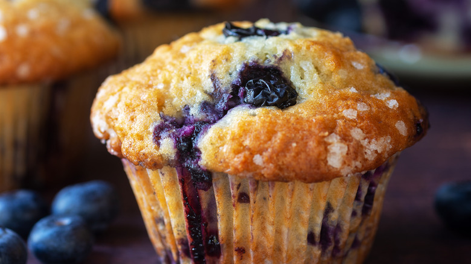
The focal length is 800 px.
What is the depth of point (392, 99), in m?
0.17
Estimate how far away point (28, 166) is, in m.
0.24
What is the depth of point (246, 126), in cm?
16.5
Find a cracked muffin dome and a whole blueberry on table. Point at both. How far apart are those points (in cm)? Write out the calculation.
Cracked muffin dome: at (257, 106), depth ≈ 17.0 cm
Whole blueberry on table: at (89, 203), depth ≈ 21.3 cm
Offset across the image ≈ 5.0 cm
Depth offset = 21.3 - 17.0 = 4.3 cm
Distance = √(offset across the image² + depth offset²) = √(5.0² + 4.3²) = 6.6 cm
